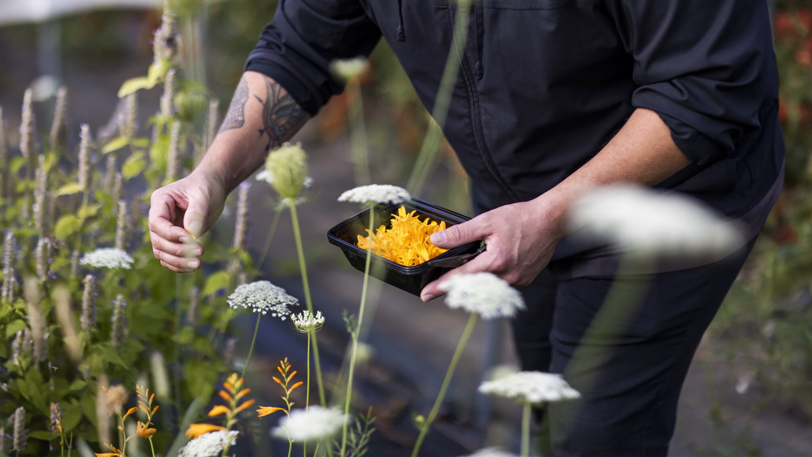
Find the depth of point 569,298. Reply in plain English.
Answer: Looking through the camera, point 569,298 is about 55.8 inches away.
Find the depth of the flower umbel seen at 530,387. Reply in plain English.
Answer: Looking through the camera, the flower umbel seen at 530,387 is about 36.2 inches away.
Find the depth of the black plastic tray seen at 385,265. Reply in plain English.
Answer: Looking through the camera, the black plastic tray seen at 385,265 is about 43.2 inches away.
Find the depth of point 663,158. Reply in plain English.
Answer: Looking through the camera, point 663,158 is about 46.6 inches away.
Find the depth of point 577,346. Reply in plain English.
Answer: Looking through the camera, point 577,346 is about 55.2 inches away.
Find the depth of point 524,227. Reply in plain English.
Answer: Looking through the camera, point 524,227 is about 45.6 inches away.
